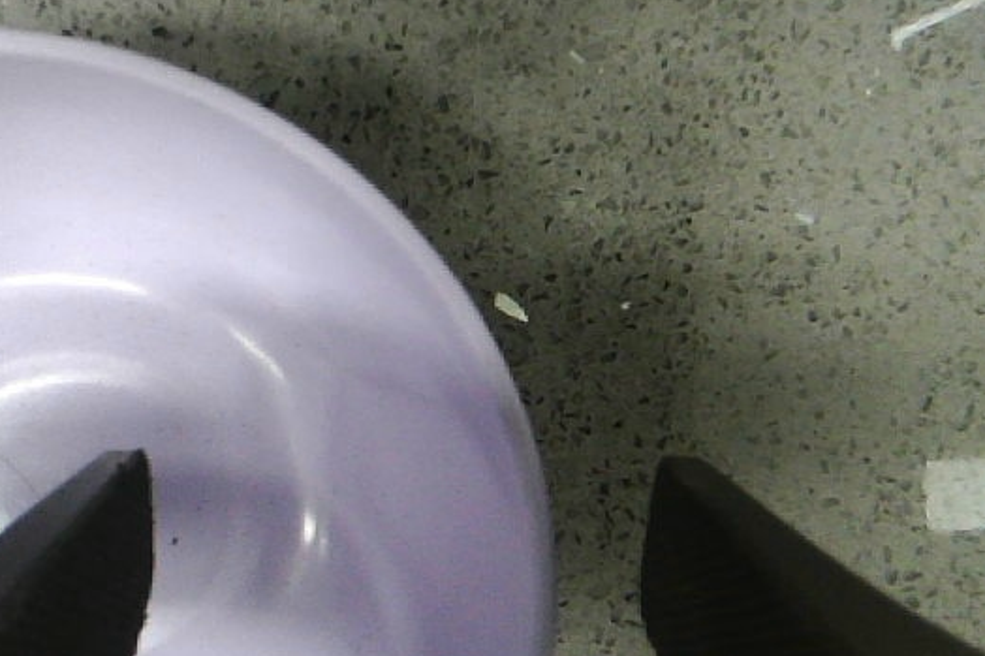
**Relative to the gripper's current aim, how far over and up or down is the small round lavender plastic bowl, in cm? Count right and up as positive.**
-5.1, +2.4

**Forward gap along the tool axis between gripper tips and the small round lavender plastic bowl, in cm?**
3.7

